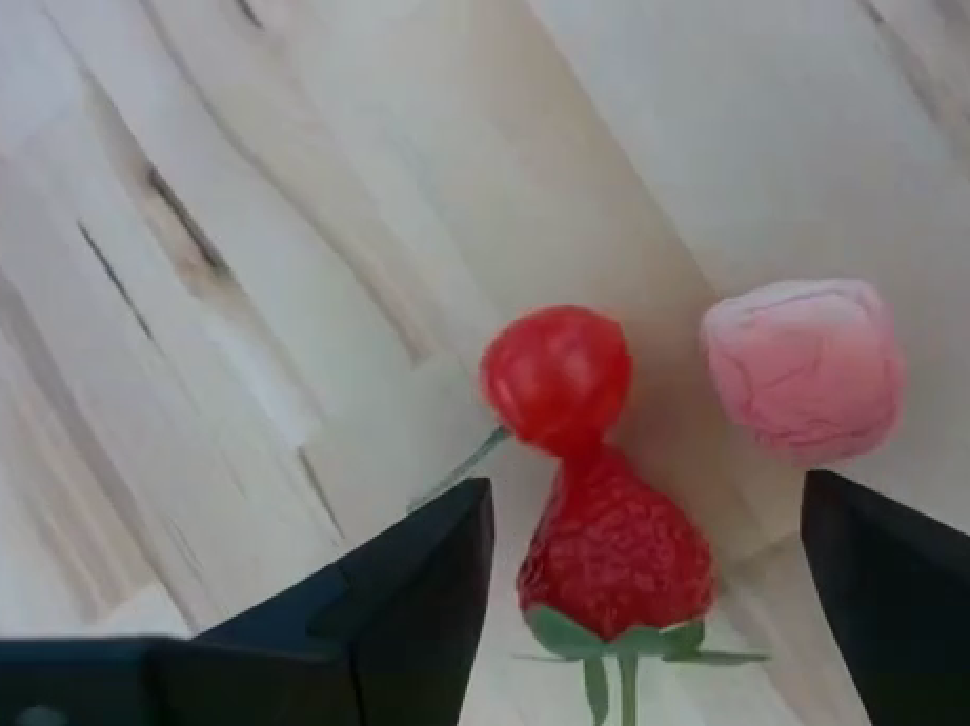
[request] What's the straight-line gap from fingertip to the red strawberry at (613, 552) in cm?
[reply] 1
